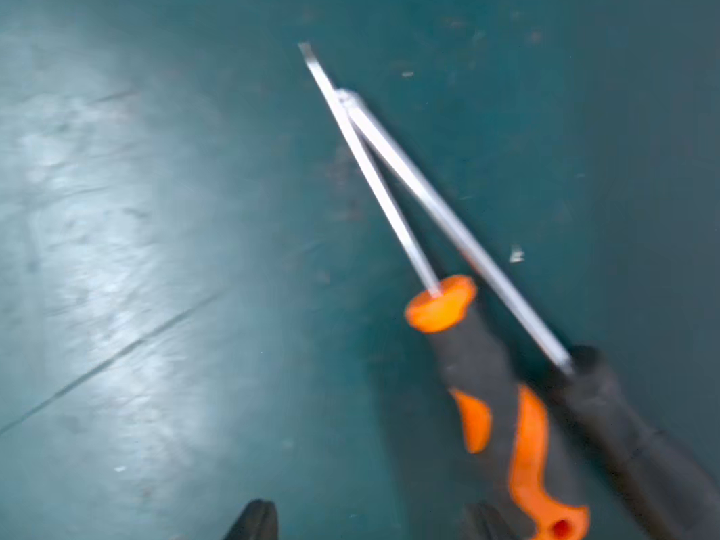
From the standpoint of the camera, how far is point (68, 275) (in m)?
0.136

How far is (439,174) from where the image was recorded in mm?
146

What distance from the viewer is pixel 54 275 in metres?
0.136

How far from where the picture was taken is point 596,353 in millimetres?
150

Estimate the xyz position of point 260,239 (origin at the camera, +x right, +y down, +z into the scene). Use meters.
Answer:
(-0.031, -0.009, 0.142)

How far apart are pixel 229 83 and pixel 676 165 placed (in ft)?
0.483

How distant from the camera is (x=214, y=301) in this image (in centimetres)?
14.2

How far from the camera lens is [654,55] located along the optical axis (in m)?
0.150

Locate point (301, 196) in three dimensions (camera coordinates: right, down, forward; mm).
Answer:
(-18, -21, 142)

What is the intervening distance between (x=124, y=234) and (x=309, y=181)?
0.191 feet

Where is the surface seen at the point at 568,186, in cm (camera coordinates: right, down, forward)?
(6.8, -2.6, 15.2)

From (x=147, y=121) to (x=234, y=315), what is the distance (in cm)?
6.0

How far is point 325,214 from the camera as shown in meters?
0.143

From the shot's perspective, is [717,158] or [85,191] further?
[717,158]

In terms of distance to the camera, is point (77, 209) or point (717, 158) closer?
point (77, 209)

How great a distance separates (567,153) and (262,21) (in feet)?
0.338

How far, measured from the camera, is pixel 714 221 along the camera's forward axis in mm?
160

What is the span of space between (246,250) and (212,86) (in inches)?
1.83

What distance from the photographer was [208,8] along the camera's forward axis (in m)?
0.132

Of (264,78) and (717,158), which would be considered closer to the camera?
(264,78)

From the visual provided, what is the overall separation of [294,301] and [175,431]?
56 mm
